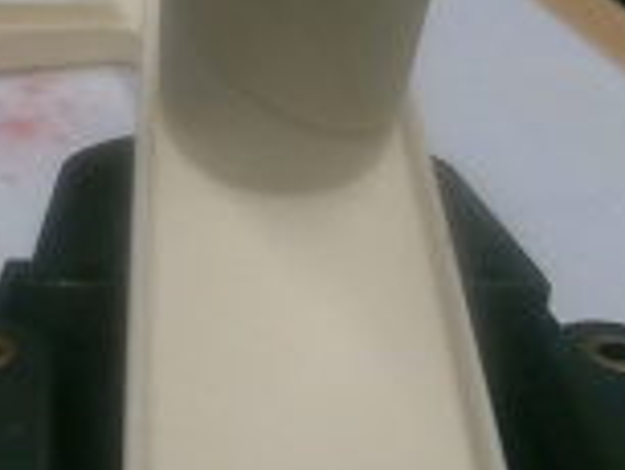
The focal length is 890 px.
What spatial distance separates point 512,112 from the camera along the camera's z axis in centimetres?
44.0

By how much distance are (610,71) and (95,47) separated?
0.277 m

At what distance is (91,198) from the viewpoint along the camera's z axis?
9.3 centimetres

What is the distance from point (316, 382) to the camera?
76 millimetres

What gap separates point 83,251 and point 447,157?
1.060 feet

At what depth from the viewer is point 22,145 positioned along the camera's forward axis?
335mm

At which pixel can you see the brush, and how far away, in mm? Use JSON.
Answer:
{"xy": [296, 312], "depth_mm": 80}

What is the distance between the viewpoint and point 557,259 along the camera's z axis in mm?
361

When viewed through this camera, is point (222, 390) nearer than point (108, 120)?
Yes

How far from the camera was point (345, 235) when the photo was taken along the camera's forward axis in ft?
0.282

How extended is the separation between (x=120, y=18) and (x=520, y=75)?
20.5cm

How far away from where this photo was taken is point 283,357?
0.253ft

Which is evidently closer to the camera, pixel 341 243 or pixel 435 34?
pixel 341 243

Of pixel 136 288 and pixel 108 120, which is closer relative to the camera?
pixel 136 288

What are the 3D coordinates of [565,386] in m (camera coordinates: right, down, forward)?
(0.019, 0.012, 0.073)

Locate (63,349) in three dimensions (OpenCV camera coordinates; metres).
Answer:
(-0.022, 0.010, 0.078)

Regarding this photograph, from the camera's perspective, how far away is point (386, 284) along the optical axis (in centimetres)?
8.3
